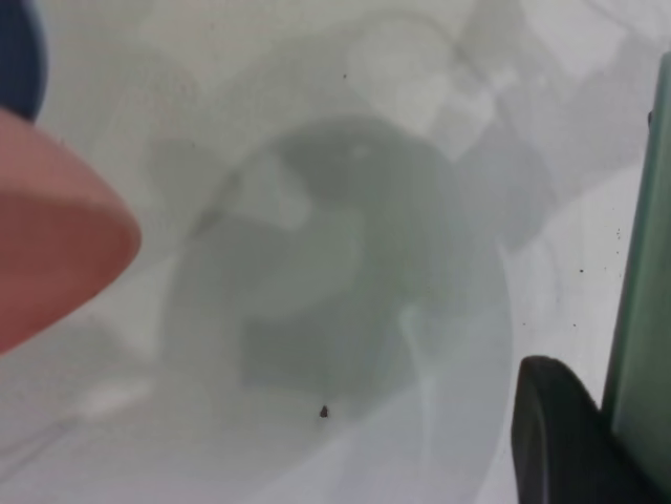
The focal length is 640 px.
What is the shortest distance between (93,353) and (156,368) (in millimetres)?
22

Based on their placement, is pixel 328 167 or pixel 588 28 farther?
pixel 588 28

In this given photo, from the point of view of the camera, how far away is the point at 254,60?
27.6 cm

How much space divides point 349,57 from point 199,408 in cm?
17.3

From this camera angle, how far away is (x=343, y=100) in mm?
297

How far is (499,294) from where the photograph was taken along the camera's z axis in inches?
12.87

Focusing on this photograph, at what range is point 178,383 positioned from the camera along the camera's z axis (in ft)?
0.78

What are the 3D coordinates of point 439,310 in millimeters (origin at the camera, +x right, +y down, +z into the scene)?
(46, 24, 305)

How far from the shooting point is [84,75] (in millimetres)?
239

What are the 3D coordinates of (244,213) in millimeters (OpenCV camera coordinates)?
(-40, -19, 262)

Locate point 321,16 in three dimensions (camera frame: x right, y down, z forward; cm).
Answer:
(-1.0, -11.2, 29.8)

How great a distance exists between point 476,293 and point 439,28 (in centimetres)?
13.9

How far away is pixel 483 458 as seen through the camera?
302 mm

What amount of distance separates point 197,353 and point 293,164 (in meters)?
0.09

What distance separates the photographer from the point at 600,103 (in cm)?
39.7

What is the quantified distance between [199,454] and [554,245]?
0.22 metres

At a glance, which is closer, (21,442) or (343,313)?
(21,442)

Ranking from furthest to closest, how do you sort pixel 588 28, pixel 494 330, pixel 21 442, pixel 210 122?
pixel 588 28
pixel 494 330
pixel 210 122
pixel 21 442

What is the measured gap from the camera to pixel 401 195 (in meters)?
0.30

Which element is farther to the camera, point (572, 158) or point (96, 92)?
point (572, 158)

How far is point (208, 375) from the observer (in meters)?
0.24

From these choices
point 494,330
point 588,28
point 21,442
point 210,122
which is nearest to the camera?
point 21,442
